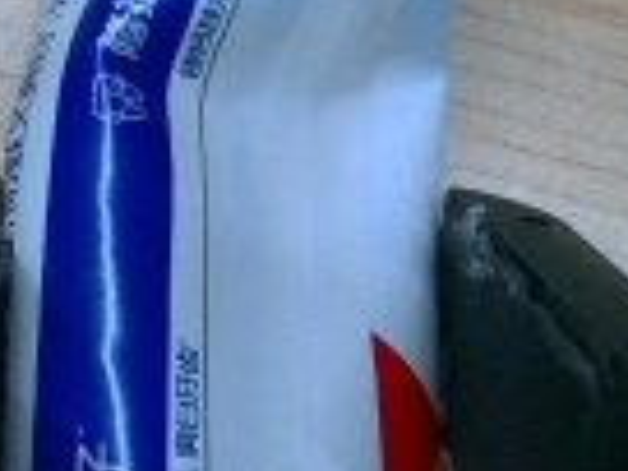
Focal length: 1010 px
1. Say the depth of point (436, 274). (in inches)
Roughly 3.6 inches.
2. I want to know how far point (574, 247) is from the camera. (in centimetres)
Roughly 9.0 centimetres.
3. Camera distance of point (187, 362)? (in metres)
Roughly 0.088 metres.
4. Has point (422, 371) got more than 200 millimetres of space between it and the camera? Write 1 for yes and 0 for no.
0
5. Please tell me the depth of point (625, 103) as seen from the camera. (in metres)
Roughly 0.131 metres.
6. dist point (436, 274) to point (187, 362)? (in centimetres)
Roughly 2.4 centimetres.
